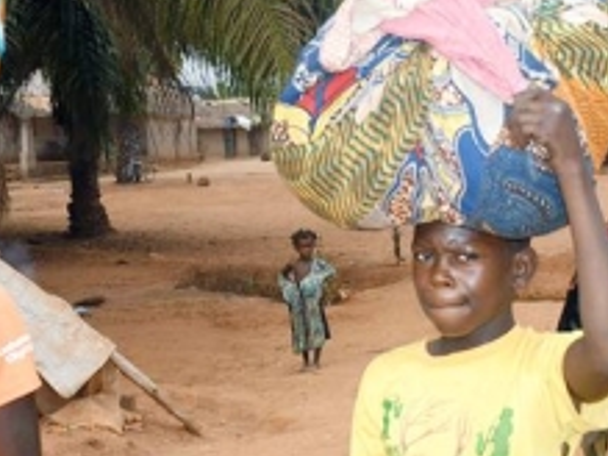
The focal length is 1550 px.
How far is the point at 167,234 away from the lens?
74.6ft

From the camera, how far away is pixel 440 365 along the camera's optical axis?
8.33 feet

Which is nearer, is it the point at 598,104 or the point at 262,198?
the point at 598,104

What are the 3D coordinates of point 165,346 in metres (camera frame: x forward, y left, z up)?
(12.37, 1.11, -0.95)

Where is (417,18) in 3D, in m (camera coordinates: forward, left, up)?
(2.47, -0.18, 0.33)

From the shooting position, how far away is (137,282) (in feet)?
55.2

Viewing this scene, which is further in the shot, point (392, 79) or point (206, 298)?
point (206, 298)

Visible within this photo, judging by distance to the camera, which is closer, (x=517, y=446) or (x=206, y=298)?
(x=517, y=446)

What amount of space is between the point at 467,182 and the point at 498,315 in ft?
0.83

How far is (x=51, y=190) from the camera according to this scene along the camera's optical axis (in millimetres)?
33799

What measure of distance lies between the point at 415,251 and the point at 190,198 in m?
27.7

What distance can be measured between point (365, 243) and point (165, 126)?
74.0 feet

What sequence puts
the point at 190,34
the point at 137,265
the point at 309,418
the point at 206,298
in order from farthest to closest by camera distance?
the point at 137,265 → the point at 206,298 → the point at 190,34 → the point at 309,418

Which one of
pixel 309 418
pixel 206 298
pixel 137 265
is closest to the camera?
pixel 309 418

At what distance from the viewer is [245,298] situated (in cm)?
1482

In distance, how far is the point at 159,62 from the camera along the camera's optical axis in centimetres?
1629

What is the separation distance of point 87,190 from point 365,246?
408 centimetres

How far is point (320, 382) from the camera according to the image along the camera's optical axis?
10.3 meters

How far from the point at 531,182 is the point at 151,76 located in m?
16.4

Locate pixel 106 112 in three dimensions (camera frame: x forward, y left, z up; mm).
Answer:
(15681, 1985, 1158)

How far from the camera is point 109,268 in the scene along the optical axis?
18.4 m

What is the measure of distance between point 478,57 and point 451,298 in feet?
1.28

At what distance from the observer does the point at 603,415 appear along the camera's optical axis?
7.97ft
